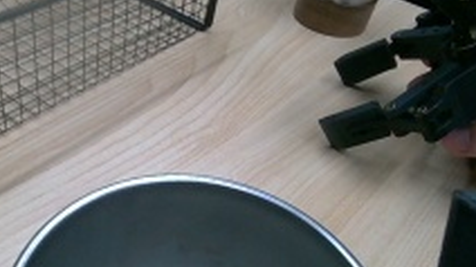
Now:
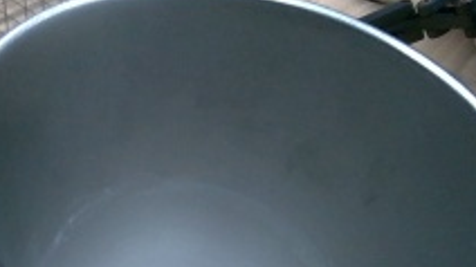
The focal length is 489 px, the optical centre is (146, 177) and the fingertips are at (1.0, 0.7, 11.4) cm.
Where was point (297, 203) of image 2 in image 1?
out of view
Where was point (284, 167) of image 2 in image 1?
out of view
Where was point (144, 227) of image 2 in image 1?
out of view
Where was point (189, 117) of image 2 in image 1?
[173, 258]
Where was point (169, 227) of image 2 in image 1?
out of view
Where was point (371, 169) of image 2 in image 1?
out of view
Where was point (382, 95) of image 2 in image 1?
[313, 264]
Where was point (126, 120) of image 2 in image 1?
[123, 262]
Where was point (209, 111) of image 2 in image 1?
[188, 253]
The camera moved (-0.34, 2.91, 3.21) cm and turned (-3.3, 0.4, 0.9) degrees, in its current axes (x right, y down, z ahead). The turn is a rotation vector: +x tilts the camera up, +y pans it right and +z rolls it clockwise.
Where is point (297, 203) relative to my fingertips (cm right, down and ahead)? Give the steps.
In image 1: out of view, so can't triangulate
Depth ≈ 11.7 cm
Right of the camera = (x − centre x) × depth ÷ focal length = (297 − 146) × 11.7 ÷ 489 = 3.6 cm
Down from the camera = (y − centre y) × depth ÷ focal length = (203 − 177) × 11.7 ÷ 489 = 0.6 cm
From the fingertips = (right, down, depth) − fingertips = (3.6, 0.6, 11.7) − (1.0, 0.7, 11.4) = (2.6, -0.1, 0.3) cm
If I closed now, would that point be between the fingertips? maybe
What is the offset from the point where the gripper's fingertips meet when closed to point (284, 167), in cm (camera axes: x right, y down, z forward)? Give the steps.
In image 1: out of view, so can't triangulate
Depth ≈ 12.0 cm
Right of the camera = (x − centre x) × depth ÷ focal length = (284 − 146) × 12.0 ÷ 489 = 3.4 cm
Down from the camera = (y − centre y) × depth ÷ focal length = (167 − 177) × 12.0 ÷ 489 = -0.2 cm
From the fingertips = (right, down, depth) − fingertips = (3.4, -0.2, 12.0) − (1.0, 0.7, 11.4) = (2.4, -0.9, 0.6) cm
If I closed now, would that point be between the fingertips? maybe
